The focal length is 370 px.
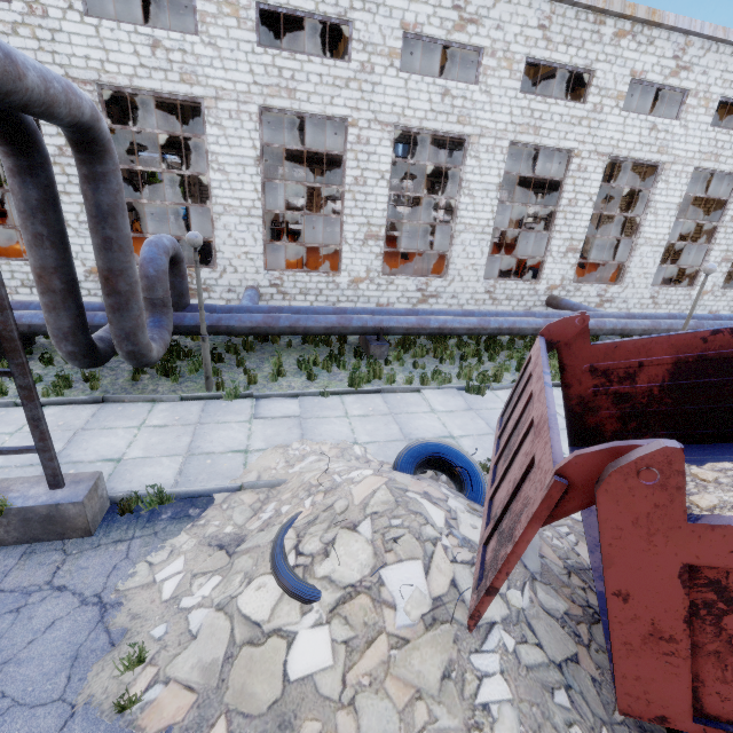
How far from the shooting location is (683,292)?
18.3 meters

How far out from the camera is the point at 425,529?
155 inches

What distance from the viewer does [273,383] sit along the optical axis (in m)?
9.11

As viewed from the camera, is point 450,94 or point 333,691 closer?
point 333,691

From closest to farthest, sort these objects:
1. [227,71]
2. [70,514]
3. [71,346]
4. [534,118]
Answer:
1. [70,514]
2. [71,346]
3. [227,71]
4. [534,118]

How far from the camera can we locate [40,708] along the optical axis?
3107 mm

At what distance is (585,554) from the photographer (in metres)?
4.90

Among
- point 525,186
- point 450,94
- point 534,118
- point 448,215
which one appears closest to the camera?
point 450,94

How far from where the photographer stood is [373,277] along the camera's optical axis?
14562mm

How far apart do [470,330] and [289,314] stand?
549 centimetres

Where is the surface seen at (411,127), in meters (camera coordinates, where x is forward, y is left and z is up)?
(12.84, -1.59, 8.37)

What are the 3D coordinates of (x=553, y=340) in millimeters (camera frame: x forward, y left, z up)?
(4445, -2271, 313)

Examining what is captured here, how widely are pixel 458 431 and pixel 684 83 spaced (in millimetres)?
17464

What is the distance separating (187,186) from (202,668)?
31250 mm

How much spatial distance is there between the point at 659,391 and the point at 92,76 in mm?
15437

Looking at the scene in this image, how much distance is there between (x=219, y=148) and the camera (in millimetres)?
11789

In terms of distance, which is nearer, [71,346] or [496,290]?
[71,346]

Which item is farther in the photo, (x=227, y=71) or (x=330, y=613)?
(x=227, y=71)

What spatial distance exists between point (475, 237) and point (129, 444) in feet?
45.0

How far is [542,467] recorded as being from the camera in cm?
224

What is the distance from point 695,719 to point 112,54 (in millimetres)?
16395

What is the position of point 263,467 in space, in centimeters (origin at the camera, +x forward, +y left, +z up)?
(607, 170, -168)

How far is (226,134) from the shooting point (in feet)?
38.3
